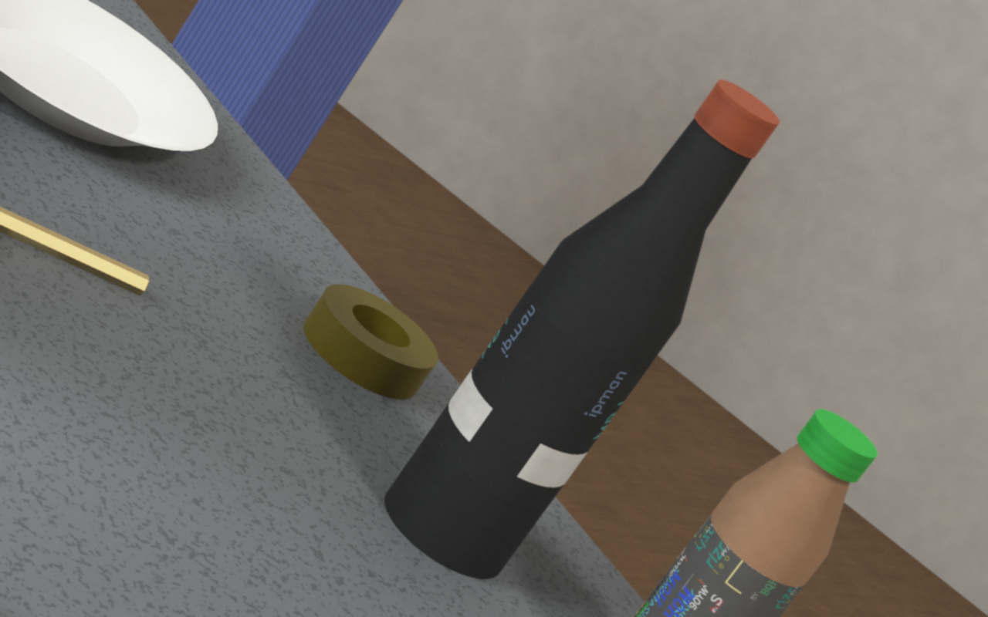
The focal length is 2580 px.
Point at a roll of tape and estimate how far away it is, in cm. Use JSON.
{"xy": [370, 342], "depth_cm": 118.9}
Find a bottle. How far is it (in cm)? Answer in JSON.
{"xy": [767, 529], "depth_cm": 102.2}
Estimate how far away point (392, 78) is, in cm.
428.6
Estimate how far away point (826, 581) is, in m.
3.79
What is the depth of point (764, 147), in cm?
408.0
